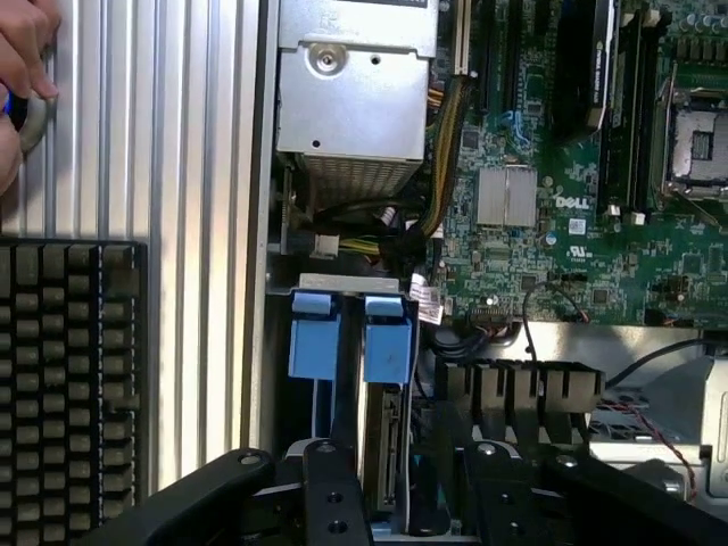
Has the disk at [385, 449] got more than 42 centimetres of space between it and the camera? No.
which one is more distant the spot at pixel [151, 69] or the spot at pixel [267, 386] The spot at pixel [151, 69].
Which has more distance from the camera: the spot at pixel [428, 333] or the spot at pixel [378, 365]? The spot at pixel [428, 333].
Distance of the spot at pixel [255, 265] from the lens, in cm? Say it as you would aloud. Nineteen centimetres.
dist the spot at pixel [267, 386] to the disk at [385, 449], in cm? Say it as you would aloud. Six centimetres.
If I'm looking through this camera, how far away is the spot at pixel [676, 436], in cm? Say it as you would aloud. Twenty-eight centimetres.
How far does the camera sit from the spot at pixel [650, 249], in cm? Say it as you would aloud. Thirty-five centimetres.
